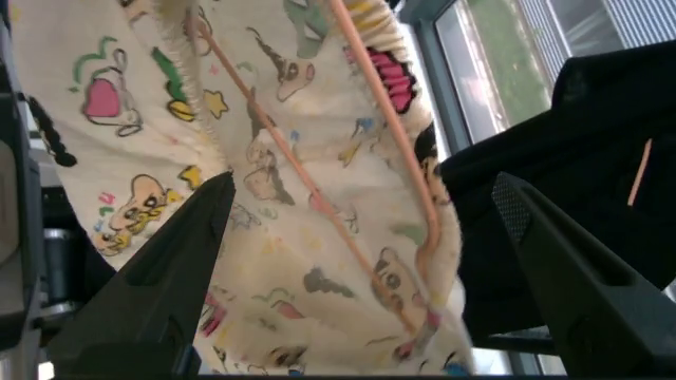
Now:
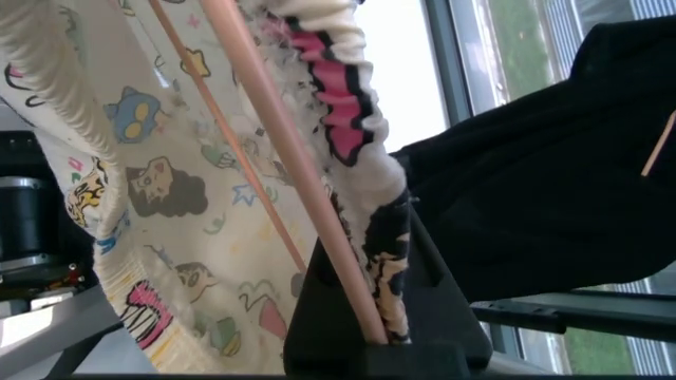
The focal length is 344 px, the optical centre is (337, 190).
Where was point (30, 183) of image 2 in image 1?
[60, 234]
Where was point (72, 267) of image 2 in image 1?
hidden
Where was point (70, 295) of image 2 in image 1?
hidden
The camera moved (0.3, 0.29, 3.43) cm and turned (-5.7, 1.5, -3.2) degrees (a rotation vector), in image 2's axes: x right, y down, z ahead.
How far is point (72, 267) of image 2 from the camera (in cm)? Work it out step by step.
Same point in image 1: hidden, so can't triangulate
Depth by eye ≈ 75.4 cm
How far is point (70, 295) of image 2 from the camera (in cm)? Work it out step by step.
Same point in image 1: hidden, so can't triangulate
Depth by eye ≈ 73.9 cm
